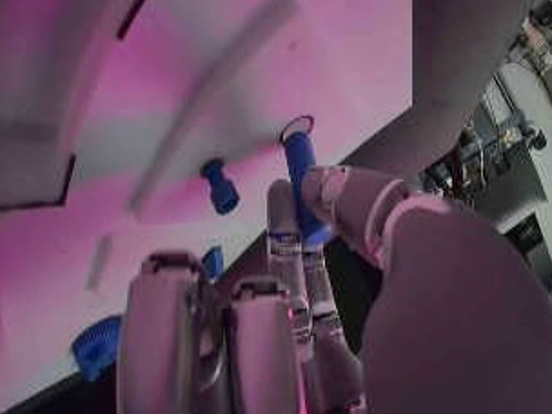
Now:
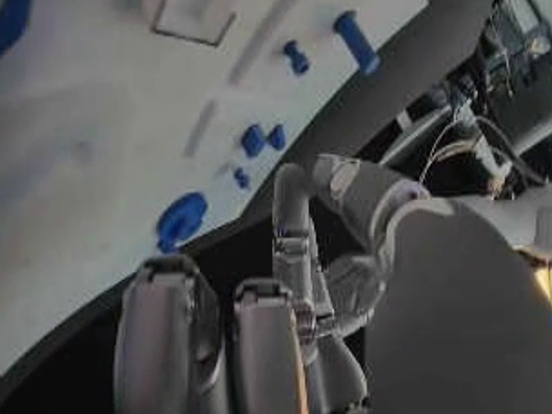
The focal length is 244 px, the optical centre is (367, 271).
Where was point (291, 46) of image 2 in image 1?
[213, 167]
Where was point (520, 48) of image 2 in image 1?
[493, 138]
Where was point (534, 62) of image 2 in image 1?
[507, 151]
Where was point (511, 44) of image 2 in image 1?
[485, 134]
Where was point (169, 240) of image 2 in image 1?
[90, 364]
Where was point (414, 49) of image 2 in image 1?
[391, 152]
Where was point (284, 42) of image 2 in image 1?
[199, 165]
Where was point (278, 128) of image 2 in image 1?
[214, 253]
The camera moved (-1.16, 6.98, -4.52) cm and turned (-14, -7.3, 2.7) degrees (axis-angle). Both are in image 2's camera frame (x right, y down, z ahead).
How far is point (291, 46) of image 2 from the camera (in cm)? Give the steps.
Same point in image 1: (213, 167)
Lens distortion: too large to triangulate
Depth by eye ≈ 14.3 cm
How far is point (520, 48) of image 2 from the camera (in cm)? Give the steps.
Same point in image 1: (493, 138)
Lens distortion: too large to triangulate
Depth by eye ≈ 99.7 cm
